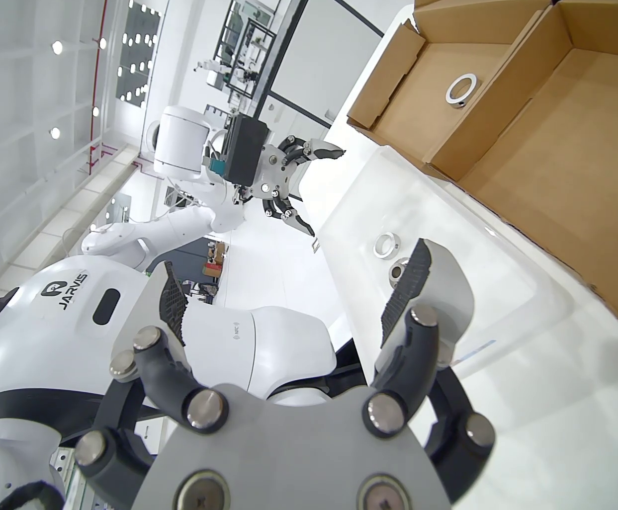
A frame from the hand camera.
1. Work out how far the surface at x=330, y=114 is from the camera's viewpoint. Use m.
0.98
2. Work out how far the surface at x=280, y=271 is from the camera's viewpoint. Use m.
2.73
3. Work out how far the surface at x=100, y=140 is from the camera's viewpoint. Use m.
5.08
4. Work out how far the surface at x=322, y=125 is from the camera's viewpoint. Use m.
0.99
5. Work out how far the surface at x=212, y=274 is from the camera's viewpoint. Use m.
4.31
6. Work out how far the surface at x=444, y=153 is from the camera's viewpoint. Use m.
0.31
7. The surface at x=212, y=274 to the surface at x=280, y=271, how far? Use m.
2.15
